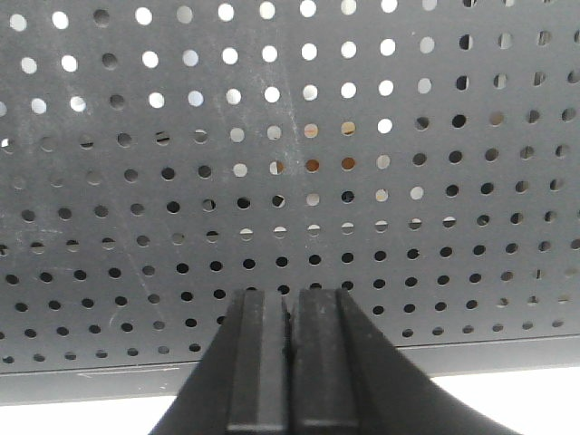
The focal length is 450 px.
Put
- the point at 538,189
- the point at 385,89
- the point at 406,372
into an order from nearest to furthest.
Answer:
the point at 406,372 → the point at 385,89 → the point at 538,189

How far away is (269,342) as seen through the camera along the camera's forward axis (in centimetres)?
8.7

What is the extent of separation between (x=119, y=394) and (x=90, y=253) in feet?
0.28

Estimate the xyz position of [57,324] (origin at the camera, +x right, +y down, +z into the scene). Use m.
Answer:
(-0.114, 0.060, 0.223)

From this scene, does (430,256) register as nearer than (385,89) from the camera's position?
No

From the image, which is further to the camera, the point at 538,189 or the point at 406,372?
the point at 538,189

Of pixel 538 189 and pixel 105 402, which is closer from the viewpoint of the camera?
pixel 538 189

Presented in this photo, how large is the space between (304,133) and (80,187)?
3.89 inches

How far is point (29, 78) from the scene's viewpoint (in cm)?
18.0

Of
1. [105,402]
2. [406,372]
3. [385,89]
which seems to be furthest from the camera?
[105,402]

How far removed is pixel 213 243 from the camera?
8.16 inches

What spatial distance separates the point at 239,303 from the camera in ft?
0.33

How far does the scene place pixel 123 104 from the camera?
0.601 ft

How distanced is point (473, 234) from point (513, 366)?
90mm

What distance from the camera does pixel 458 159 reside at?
196mm

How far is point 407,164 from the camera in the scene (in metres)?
0.20

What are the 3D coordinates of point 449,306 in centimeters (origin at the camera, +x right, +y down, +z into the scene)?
(8.0, 5.2, 22.7)

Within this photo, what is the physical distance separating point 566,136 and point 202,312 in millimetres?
184

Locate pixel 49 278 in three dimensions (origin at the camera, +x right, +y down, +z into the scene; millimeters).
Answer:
(-113, 35, 213)

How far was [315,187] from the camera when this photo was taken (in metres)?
0.20

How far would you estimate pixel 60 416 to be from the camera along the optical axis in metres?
0.23

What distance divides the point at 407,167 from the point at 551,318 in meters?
0.12

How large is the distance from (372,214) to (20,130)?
0.15 m
